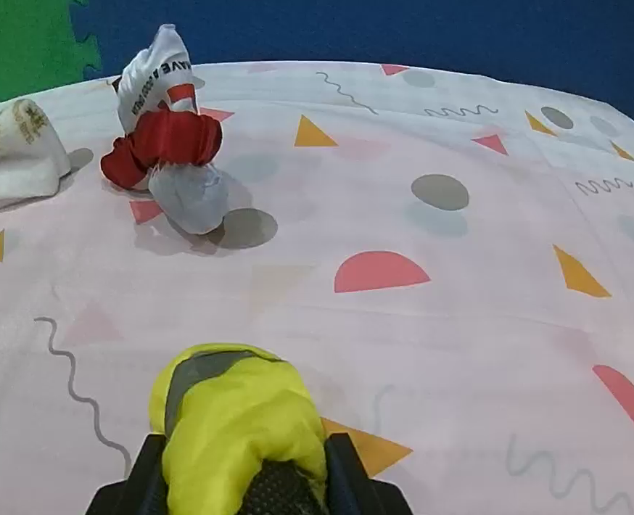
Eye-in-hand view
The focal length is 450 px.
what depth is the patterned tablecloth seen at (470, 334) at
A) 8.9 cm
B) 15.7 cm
B

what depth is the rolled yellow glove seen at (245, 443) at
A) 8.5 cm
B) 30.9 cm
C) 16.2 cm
A

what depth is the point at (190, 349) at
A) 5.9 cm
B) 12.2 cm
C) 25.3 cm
B

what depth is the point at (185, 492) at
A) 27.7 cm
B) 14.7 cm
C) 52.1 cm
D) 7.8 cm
D

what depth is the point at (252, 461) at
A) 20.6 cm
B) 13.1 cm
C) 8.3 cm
C

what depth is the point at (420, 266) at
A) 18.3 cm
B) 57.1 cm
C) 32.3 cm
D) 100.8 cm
A

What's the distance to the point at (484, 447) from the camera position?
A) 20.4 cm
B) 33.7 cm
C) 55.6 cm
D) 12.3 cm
D

